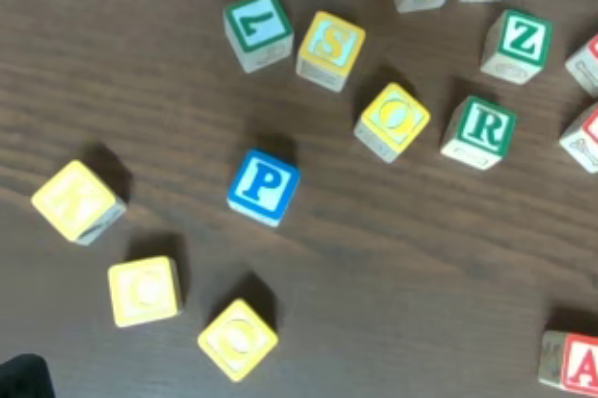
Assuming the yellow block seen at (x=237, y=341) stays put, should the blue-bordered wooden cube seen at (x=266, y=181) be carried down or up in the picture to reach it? down
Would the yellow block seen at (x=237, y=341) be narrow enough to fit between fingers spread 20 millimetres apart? no
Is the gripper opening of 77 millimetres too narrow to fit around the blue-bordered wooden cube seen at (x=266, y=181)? no
